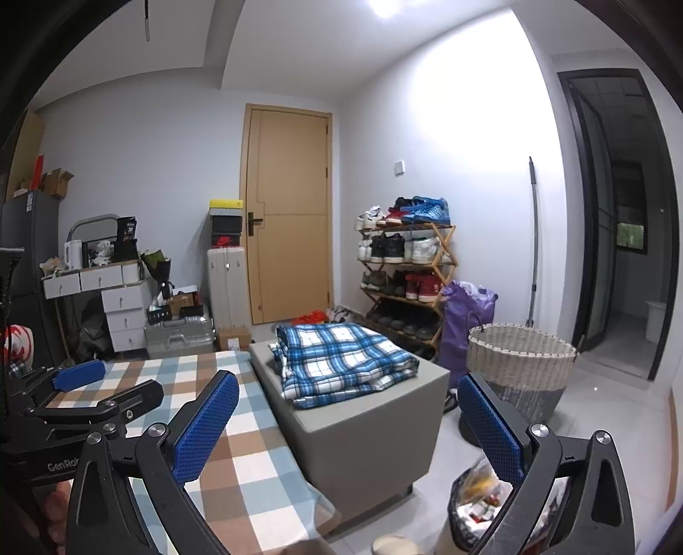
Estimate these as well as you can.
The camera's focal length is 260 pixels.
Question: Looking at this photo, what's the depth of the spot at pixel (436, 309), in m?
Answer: 1.252 metres

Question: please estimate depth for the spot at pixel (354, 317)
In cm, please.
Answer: 211.2 centimetres

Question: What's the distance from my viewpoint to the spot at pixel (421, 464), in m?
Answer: 0.554 metres

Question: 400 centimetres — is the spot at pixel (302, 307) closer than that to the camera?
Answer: yes

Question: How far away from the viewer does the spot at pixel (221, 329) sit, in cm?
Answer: 160.2 centimetres

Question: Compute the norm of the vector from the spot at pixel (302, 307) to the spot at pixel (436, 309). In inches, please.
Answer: 58.1 inches

